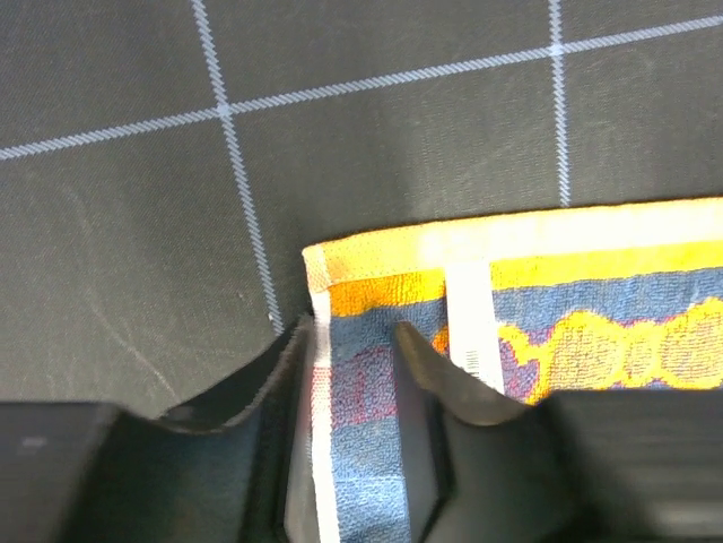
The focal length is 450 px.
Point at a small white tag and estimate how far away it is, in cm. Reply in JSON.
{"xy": [470, 306], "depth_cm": 15.3}
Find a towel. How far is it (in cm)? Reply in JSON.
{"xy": [606, 296], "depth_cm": 15.9}
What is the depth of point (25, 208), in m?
0.13
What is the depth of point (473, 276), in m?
0.15
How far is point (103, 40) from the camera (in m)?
0.12
